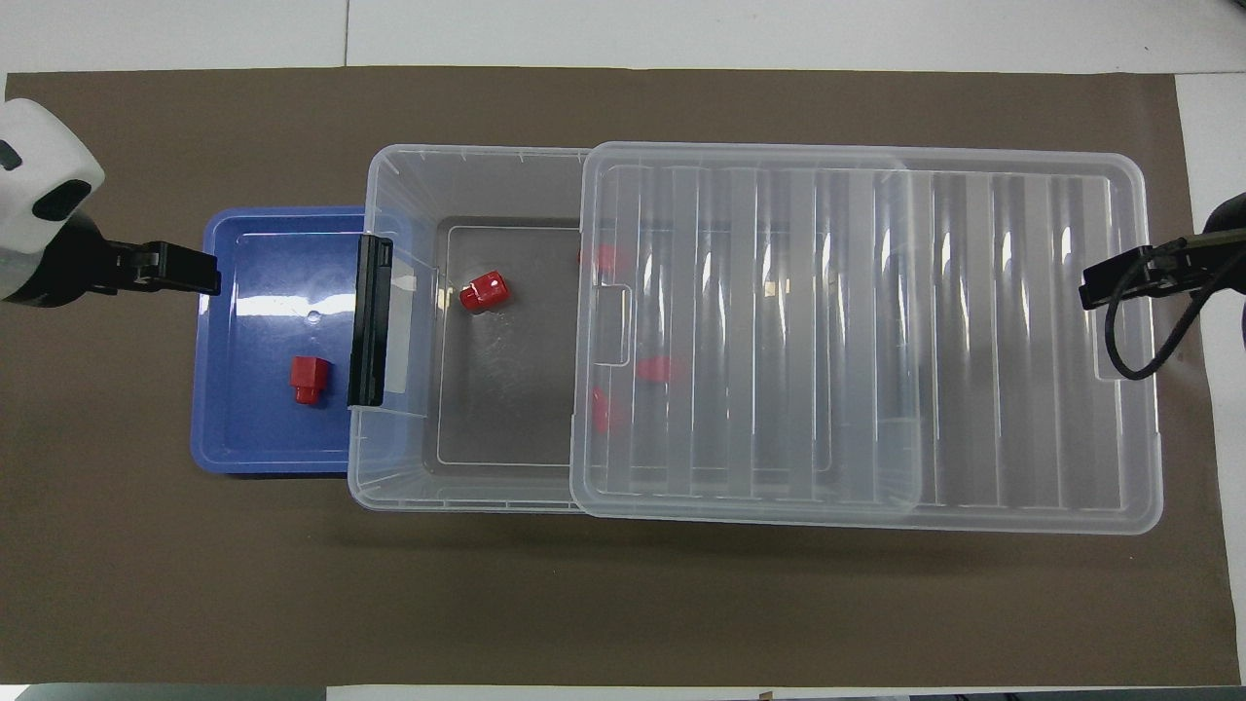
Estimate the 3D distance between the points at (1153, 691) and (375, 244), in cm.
105.4
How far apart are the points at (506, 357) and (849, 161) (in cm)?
46.4
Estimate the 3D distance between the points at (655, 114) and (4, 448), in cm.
93.7
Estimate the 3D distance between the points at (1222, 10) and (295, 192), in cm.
127.5
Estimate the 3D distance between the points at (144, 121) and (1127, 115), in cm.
130.9
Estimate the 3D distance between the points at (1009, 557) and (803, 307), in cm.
44.2
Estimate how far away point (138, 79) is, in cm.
91.2
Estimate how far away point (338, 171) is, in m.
0.880
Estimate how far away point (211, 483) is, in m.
0.836
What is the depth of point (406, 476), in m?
0.826
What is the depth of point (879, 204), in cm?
70.1
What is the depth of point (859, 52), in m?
0.905
